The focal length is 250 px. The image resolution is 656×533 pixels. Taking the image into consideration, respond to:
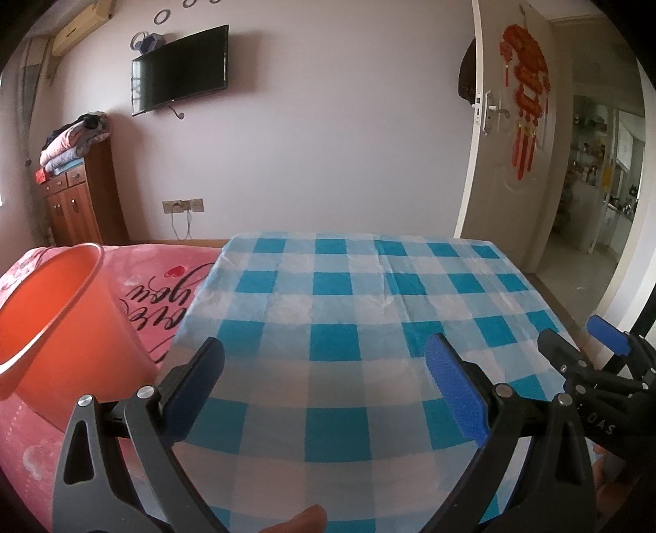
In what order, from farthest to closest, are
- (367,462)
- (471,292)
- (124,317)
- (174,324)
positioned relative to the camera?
(174,324) > (471,292) > (124,317) > (367,462)

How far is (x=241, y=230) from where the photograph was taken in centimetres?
158.0

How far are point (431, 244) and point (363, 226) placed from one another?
1073 millimetres

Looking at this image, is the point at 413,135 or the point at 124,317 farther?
the point at 413,135

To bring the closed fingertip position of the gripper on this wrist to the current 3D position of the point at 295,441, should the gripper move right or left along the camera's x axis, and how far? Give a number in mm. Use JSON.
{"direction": "left", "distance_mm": 24}

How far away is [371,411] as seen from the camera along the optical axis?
0.673 ft

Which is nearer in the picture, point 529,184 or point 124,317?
point 124,317

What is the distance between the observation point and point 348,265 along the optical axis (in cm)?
41.3

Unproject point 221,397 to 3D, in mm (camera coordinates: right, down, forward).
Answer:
(-101, 128, 210)

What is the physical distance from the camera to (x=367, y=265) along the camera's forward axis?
16.30 inches

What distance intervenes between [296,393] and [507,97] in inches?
53.68

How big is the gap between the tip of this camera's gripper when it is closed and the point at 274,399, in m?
0.13

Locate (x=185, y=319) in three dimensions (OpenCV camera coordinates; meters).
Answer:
(-0.183, 0.068, 0.293)

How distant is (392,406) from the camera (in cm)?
20.9

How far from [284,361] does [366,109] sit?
4.377 ft

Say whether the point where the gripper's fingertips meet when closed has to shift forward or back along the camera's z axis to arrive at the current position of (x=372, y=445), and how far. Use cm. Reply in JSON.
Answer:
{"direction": "forward", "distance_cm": 4.5}

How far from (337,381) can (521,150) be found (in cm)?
140.9

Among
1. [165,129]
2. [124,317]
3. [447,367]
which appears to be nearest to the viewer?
[447,367]

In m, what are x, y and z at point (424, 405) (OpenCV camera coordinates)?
(0.098, 0.135, 0.206)

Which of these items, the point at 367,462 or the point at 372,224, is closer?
the point at 367,462

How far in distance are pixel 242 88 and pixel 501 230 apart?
5.410 feet

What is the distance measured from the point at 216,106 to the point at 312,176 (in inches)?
28.71

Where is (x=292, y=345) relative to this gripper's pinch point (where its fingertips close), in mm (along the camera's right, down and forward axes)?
(-36, 53, 142)

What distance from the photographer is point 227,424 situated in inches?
7.30

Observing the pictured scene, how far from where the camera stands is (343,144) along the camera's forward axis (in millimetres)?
1267

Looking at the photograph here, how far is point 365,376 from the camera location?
24.0 cm

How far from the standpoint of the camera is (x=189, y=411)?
0.07 meters
